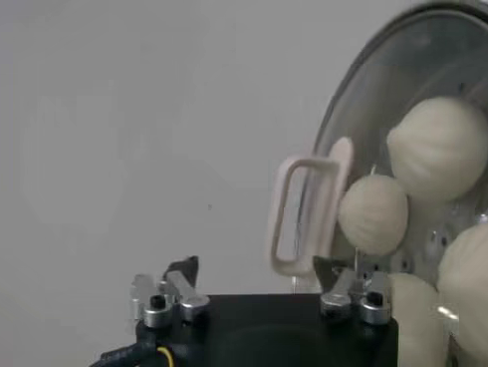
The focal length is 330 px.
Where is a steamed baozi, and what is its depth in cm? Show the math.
Position in the image: (438, 143)
Edges: (406, 114), (474, 182)
Span in the image = sqrt((474 - 406)**2 + (182 - 114)**2) = 96 px
True span ~ 6.7 cm
Distance from the camera = focal length * true span / span in the image = 330 * 6.7 / 96 = 23.0 cm
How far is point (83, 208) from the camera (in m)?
0.53
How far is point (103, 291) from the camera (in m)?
0.56
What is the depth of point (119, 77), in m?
0.49
